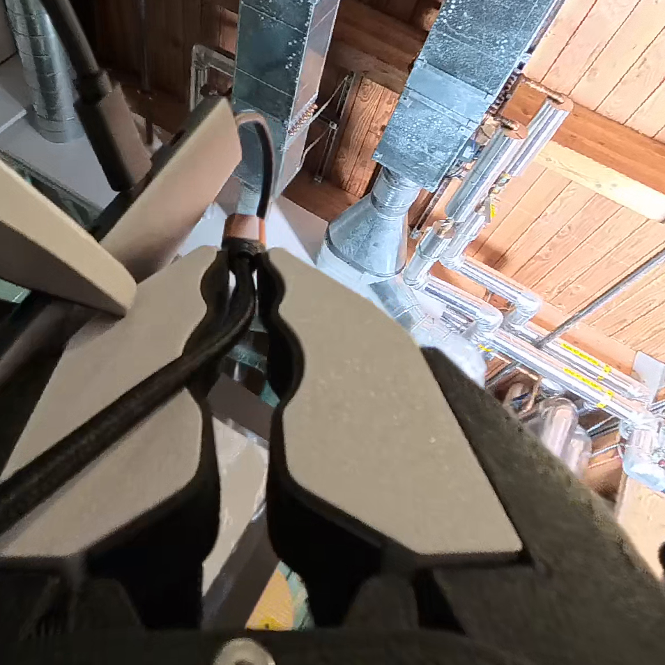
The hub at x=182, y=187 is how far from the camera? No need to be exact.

roughly 13 centimeters

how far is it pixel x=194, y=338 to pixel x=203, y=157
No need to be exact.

roughly 7 centimeters

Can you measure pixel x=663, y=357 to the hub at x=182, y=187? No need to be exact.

roughly 390 centimeters

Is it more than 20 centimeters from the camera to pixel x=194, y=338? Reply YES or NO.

NO

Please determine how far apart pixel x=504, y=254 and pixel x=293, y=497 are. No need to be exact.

roughly 358 centimeters

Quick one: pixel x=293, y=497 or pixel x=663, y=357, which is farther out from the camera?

pixel x=663, y=357

